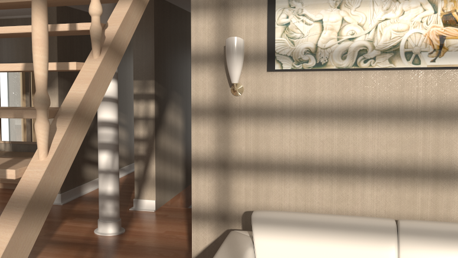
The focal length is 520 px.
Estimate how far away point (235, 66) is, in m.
3.120
